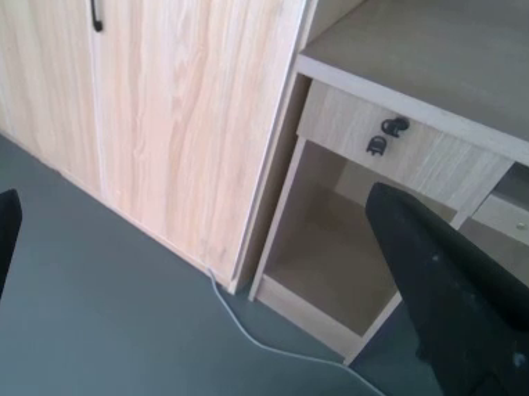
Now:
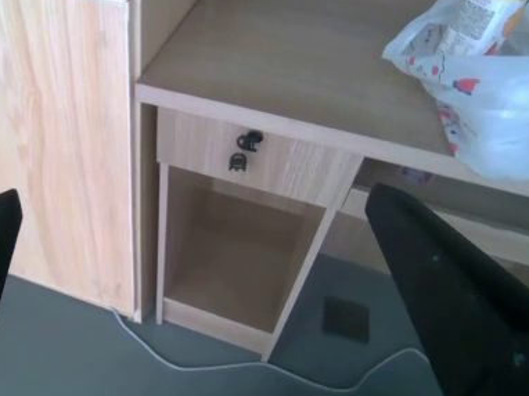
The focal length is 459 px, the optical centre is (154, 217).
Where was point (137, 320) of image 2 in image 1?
[231, 291]
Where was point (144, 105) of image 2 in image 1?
[300, 76]
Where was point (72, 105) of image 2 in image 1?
[233, 66]
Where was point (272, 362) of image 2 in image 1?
[353, 367]
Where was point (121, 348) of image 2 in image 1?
[209, 311]
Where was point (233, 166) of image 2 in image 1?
[371, 149]
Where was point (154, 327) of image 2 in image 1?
[245, 302]
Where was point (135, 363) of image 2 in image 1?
[219, 327]
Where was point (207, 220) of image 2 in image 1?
[322, 216]
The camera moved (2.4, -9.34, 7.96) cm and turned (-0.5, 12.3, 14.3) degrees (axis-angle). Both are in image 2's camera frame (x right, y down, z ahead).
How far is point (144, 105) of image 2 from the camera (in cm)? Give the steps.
Same point in image 1: (300, 76)
Lens distortion: small
Without the rotation = (300, 76) rotated by (0.5, -12.3, -14.3) degrees = (160, 58)
Parallax in y = 58 - 105 = -47 px
Pixels from centre = 58 - 217 = -159 px
Depth = (focal length × move down - pixels from centre × move ahead) / parallax = (459 × (-9.34) - (-159) × 7.96) / (-47) = (-4287.06 - (-1265.64)) / (-47) = -3021.42 / (-47) = 64.3 cm
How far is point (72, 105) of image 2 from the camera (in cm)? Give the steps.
Same point in image 1: (233, 66)
Lens distortion: small
Without the rotation = (233, 66) rotated by (0.5, -12.3, -14.3) degrees = (95, 60)
Parallax in y = 60 - 105 = -45 px
Pixels from centre = 60 - 217 = -157 px
Depth = (focal length × move down - pixels from centre × move ahead) / parallax = (459 × (-9.34) - (-157) × 7.96) / (-45) = (-4287.06 - (-1249.72)) / (-45) = -3037.34 / (-45) = 67.5 cm
